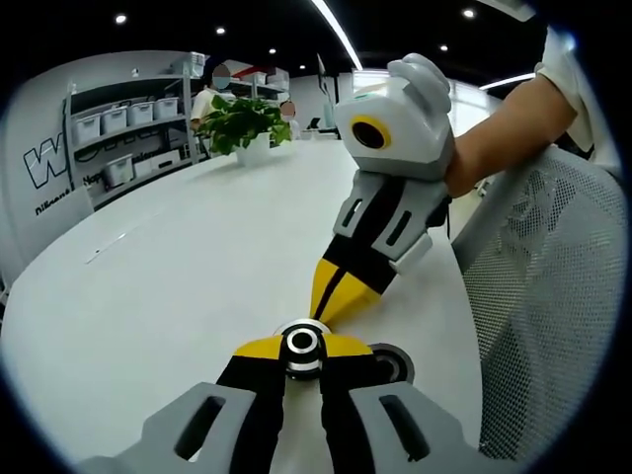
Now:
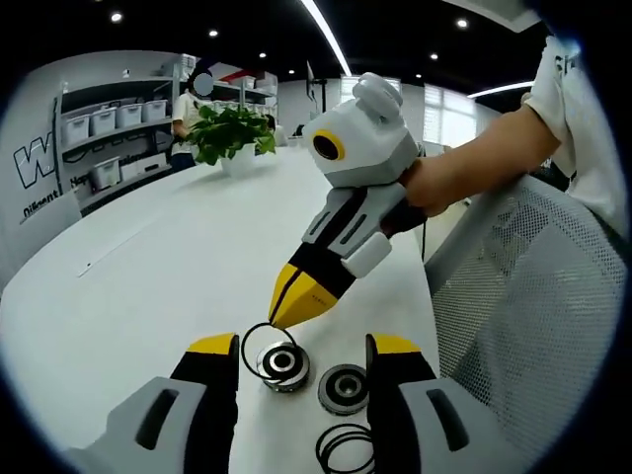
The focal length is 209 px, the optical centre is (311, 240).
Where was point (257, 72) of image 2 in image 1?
[268, 68]
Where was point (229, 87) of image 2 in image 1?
[241, 83]
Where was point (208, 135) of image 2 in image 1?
[222, 125]
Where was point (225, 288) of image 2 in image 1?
[242, 273]
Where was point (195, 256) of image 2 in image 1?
[209, 241]
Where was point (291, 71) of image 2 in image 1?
[302, 66]
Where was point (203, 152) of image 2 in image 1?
[217, 142]
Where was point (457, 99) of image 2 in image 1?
[469, 91]
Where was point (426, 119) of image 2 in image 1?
hidden
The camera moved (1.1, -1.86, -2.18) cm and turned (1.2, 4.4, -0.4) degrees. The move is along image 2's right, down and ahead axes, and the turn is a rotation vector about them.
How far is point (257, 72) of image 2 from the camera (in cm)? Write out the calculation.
In image 1: (268, 68)
Lens distortion: too large to triangulate
Estimated depth ≈ 333.7 cm
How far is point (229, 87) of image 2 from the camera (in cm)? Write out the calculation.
In image 1: (241, 83)
Lens distortion: too large to triangulate
Estimated depth ≈ 243.9 cm
